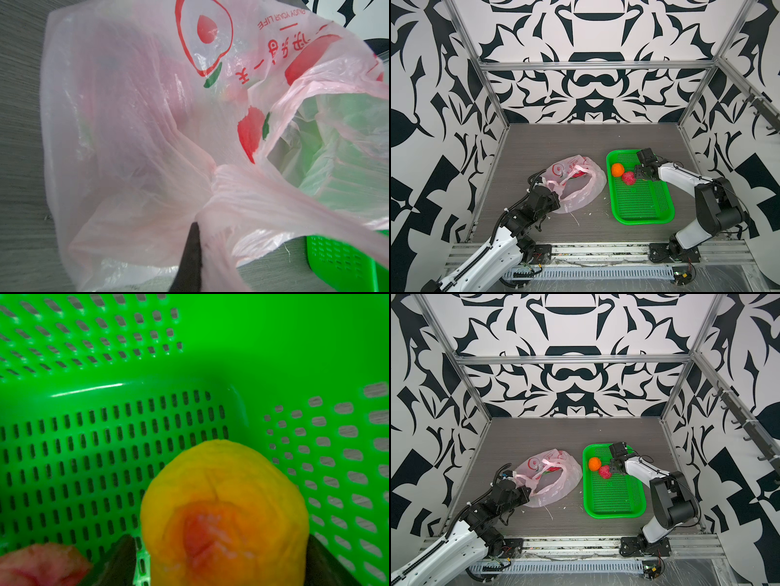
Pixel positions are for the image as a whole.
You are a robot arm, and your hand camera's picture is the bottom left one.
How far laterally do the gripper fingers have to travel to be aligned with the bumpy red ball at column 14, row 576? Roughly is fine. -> Maybe 0.07 m to the left.
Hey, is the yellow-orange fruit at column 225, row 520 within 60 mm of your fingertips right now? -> Yes.
